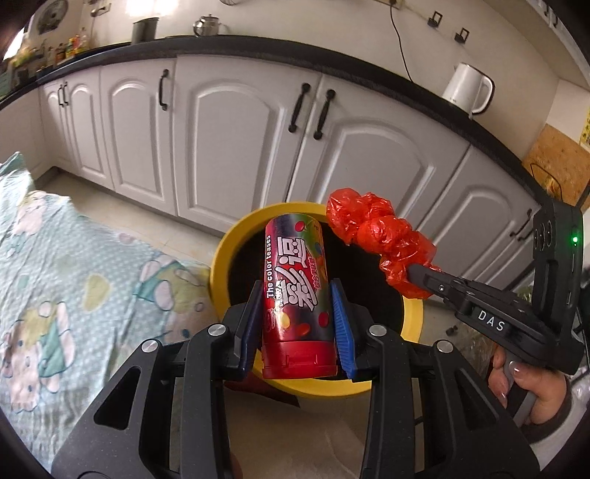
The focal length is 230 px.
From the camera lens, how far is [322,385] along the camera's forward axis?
174 millimetres

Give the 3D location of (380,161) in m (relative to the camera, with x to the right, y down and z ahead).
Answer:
(0.211, -0.182, 0.512)

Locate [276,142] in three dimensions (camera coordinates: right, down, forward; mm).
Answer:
(-45, -235, 542)

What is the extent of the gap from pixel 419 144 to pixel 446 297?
451mm

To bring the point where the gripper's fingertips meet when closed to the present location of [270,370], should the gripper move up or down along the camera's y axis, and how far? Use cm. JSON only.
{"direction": "down", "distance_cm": 2.7}

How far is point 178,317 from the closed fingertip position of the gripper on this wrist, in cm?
9.1

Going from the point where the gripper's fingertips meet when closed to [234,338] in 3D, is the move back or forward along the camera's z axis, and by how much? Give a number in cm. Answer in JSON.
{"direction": "back", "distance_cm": 5.3}

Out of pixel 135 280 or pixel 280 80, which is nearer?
pixel 135 280

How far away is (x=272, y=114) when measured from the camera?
494 millimetres

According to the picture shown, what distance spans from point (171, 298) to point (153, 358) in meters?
0.107

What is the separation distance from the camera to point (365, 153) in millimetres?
509

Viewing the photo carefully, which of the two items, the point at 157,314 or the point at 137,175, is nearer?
the point at 157,314

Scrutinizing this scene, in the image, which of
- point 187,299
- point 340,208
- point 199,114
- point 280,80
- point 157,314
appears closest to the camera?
point 157,314

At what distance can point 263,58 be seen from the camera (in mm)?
394

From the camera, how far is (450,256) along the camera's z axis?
0.651 meters

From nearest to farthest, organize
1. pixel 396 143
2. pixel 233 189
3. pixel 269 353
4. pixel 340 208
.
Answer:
pixel 269 353
pixel 340 208
pixel 396 143
pixel 233 189

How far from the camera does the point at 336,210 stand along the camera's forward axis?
221 millimetres

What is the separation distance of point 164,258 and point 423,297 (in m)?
0.240

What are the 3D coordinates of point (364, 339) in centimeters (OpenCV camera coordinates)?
(2.7, 4.1, 7.9)

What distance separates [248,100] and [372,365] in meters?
0.574

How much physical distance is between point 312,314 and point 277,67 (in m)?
0.521

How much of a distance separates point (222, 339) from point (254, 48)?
54.6 cm

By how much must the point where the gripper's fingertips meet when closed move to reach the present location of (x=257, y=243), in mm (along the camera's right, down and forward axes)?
(-52, -24, 183)

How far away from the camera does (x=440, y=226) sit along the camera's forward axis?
586 millimetres

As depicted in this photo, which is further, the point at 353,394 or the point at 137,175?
the point at 137,175

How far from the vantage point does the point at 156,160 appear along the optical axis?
0.650m

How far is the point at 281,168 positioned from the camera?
23.29 inches
